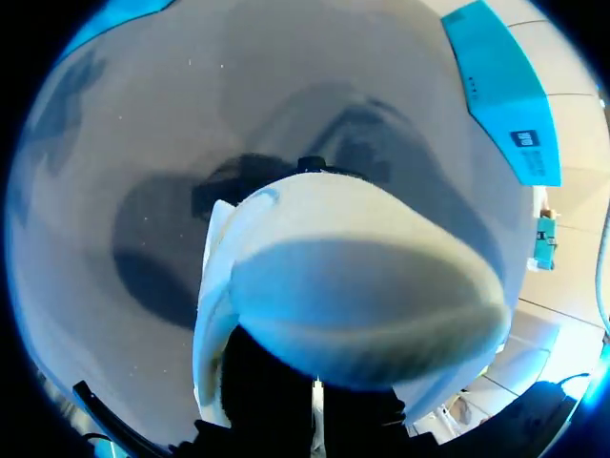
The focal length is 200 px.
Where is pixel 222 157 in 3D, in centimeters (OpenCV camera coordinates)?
(-5.8, -4.7, 10.5)

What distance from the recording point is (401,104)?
0.476ft

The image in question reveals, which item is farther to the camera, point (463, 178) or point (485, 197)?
point (485, 197)

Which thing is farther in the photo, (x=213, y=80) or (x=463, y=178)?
(x=463, y=178)

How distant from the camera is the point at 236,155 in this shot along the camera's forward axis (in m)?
0.108

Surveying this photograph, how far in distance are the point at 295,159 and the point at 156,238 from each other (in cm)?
10.4

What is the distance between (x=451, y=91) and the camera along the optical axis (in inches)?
6.80

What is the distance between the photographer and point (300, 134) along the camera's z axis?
12.0 cm

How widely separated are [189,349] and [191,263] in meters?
0.071

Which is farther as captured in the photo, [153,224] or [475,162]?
[475,162]

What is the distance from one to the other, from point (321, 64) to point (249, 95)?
65 mm

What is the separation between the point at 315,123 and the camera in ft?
0.401

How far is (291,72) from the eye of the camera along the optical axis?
11.0cm

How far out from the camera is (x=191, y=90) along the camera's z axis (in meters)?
0.088

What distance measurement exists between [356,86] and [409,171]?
85mm

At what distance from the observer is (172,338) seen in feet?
0.343

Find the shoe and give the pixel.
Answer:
(361, 277)

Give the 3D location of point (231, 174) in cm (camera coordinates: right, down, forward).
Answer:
(-5.3, -3.6, 10.9)
